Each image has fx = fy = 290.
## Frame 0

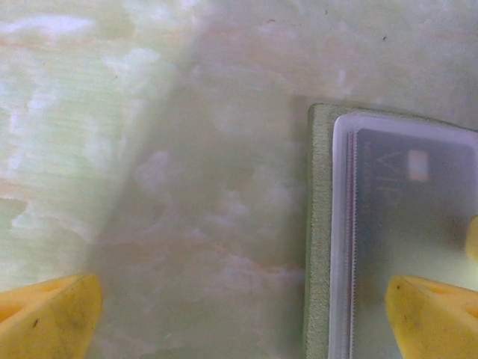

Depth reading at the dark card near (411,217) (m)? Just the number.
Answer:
0.108
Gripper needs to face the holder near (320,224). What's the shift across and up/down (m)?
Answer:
0.027 right, 0.008 up
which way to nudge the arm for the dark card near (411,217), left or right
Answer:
right
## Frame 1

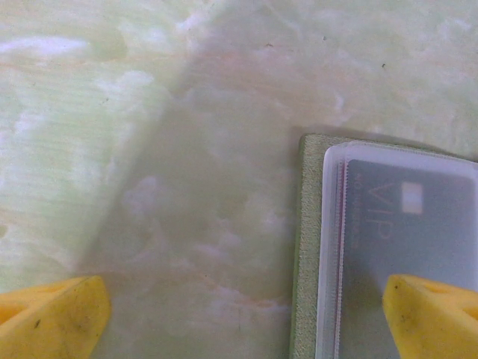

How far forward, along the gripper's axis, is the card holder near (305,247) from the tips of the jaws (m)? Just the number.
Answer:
0.009
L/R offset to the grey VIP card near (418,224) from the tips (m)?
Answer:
0.063 right
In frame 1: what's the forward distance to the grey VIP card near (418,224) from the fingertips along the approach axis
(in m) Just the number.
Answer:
0.016
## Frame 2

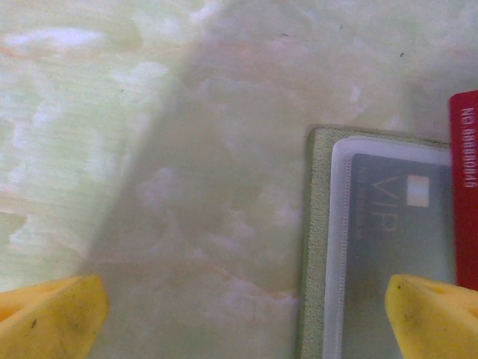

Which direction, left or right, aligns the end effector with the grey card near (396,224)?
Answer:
right
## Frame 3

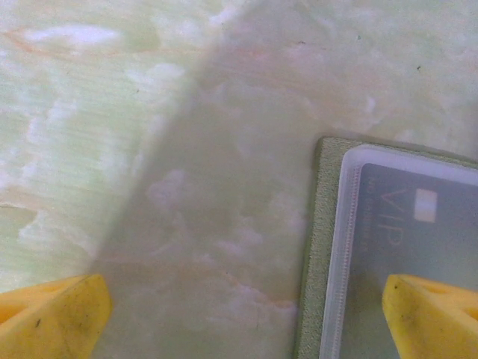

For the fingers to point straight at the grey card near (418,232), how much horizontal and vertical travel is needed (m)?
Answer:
0.064 right, 0.003 up
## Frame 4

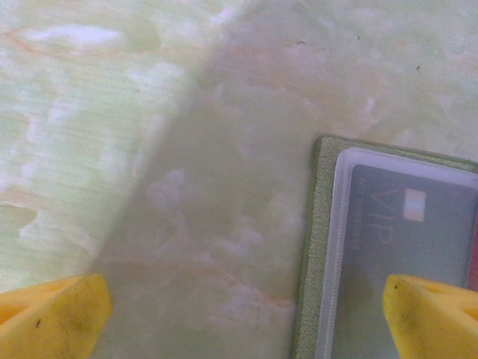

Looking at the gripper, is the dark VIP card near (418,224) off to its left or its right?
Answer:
right
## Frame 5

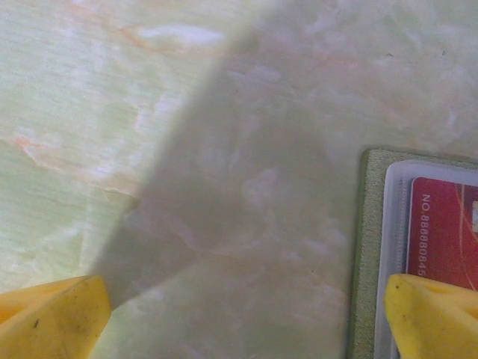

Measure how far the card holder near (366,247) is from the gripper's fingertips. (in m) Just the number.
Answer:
0.047
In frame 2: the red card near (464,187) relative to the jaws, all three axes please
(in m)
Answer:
0.081 right, 0.018 up, 0.024 forward
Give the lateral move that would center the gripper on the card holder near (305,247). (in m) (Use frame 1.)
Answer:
0.021 right
